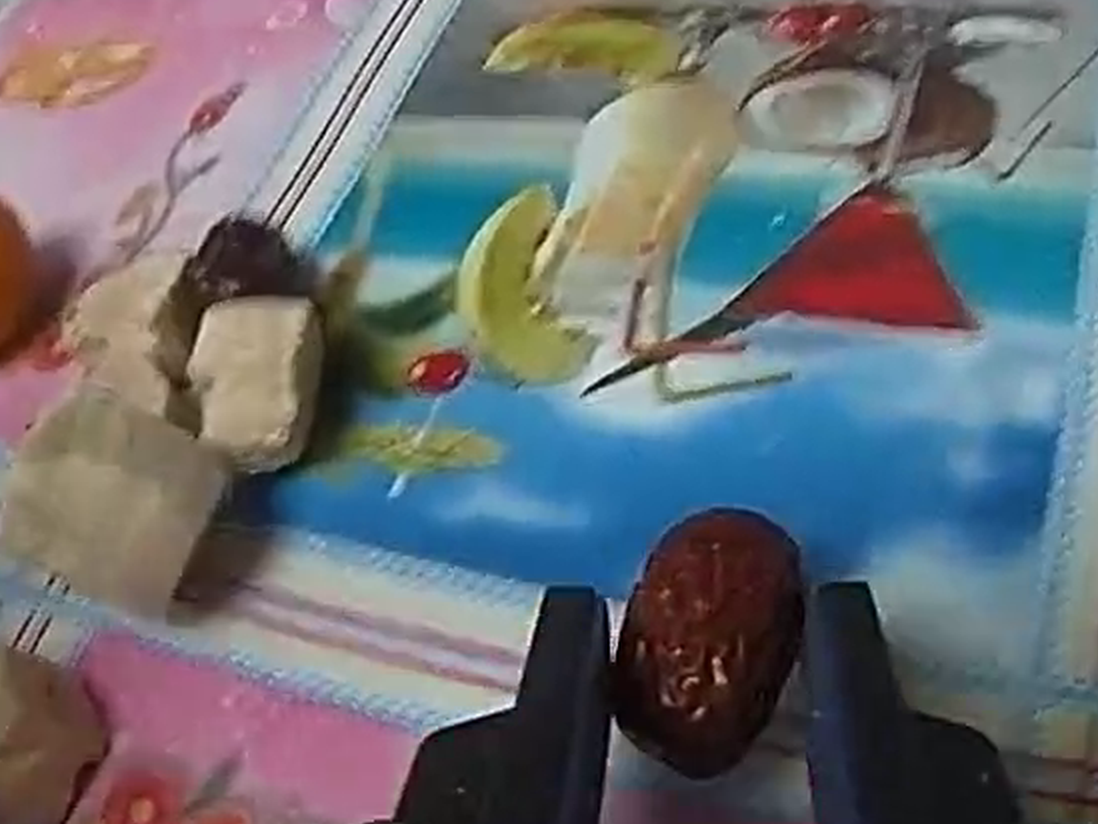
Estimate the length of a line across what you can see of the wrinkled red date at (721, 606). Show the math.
True size ≈ 2.7 cm
Edge pixels: (660, 760), (758, 515)
Size in the image = √((758 - 660)² + (760 - 515)²) = 264 px
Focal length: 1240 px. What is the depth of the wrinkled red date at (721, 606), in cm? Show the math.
Depth = focal length · true size / size in the image = 1240 · 2.7 / 264 = 12.7 cm
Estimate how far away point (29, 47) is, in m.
0.27
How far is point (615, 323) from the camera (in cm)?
17.7
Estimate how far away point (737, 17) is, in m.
0.22
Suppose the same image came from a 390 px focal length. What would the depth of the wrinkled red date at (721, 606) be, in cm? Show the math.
Depth = focal length · true size / size in the image = 390 · 2.7 / 264 = 4.0 cm
